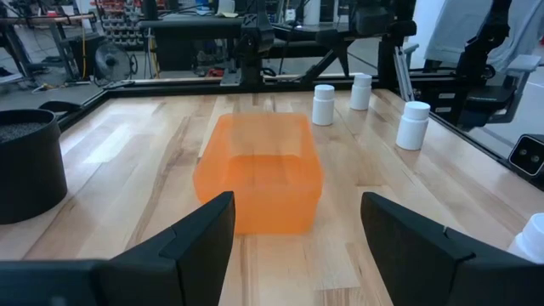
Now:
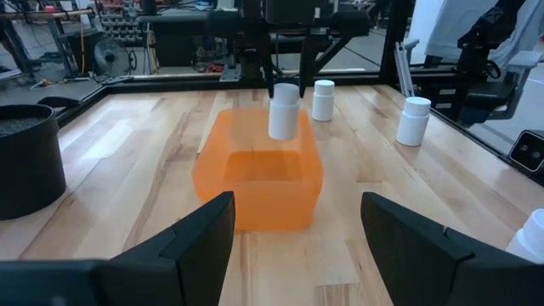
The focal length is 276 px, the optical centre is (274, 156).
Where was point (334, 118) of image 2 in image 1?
[334, 122]
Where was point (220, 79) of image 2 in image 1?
[221, 83]
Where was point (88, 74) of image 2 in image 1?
[89, 78]
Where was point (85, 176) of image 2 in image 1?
[86, 180]
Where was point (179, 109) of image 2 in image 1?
[180, 113]
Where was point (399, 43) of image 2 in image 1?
[398, 48]
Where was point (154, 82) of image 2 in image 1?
[155, 87]
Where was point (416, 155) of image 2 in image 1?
[416, 159]
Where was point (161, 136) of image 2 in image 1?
[161, 140]
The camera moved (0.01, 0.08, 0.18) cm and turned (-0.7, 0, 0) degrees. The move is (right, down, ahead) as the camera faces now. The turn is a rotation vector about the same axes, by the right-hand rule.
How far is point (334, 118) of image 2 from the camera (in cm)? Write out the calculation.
In image 1: (334, 122)
Lens distortion: small
Without the rotation = (334, 122) rotated by (0.7, 0, 0) degrees = (334, 119)
Parallax in y = 119 − 118 = 1 px, too small to triangulate
Estimated depth ≈ 55.4 cm
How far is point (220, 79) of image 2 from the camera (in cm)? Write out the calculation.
In image 1: (221, 83)
Lens distortion: small
Without the rotation = (221, 83) rotated by (0.7, 0, 0) degrees = (221, 79)
Parallax in x = 221 − 220 = 1 px, too small to triangulate
Estimated depth ≈ 73.0 cm
